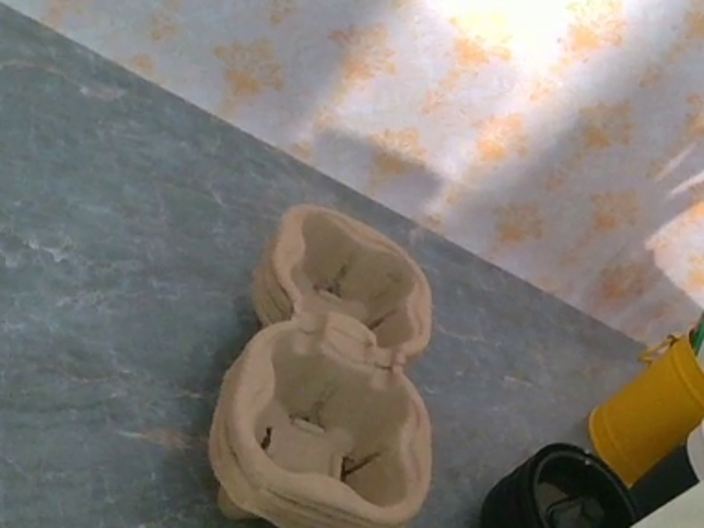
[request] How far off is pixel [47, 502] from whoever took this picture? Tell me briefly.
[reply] Depth: 0.324 m.
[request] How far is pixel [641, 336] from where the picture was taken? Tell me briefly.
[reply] Around 0.781 m.
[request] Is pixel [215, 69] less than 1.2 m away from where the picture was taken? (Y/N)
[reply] Y
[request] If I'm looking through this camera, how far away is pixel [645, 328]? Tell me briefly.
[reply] Around 0.781 m.
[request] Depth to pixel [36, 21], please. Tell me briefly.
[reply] Close to 0.566 m.
